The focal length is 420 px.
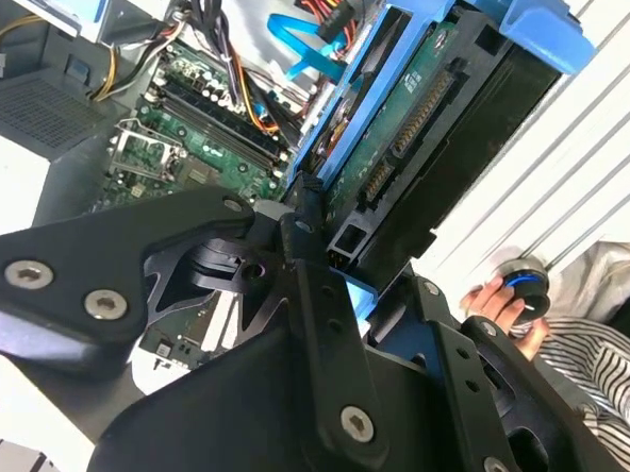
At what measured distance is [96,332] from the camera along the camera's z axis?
2.53 inches

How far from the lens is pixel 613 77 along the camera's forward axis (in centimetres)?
41.9

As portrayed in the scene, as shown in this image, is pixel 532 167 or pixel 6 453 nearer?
pixel 532 167

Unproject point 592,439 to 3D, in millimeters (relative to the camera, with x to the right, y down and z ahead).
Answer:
(61, 45, 92)

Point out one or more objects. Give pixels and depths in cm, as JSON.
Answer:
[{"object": "disk", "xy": [425, 127], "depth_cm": 11.2}]

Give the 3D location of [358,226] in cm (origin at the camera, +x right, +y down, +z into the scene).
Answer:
(1.3, -0.3, 12.5)

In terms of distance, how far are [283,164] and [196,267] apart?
0.357 m

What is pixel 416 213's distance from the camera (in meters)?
0.120

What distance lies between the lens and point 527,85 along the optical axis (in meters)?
0.100

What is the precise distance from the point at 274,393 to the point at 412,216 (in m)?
0.068

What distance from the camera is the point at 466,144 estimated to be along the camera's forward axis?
4.30 inches

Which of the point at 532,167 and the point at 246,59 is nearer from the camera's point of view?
the point at 246,59

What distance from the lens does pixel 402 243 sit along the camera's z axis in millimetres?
125

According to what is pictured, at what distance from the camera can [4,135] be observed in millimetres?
323

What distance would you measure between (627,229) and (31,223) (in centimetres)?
86.2

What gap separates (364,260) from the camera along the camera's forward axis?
13.1cm

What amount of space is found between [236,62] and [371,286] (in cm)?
29.8

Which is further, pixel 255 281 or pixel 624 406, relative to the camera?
pixel 624 406
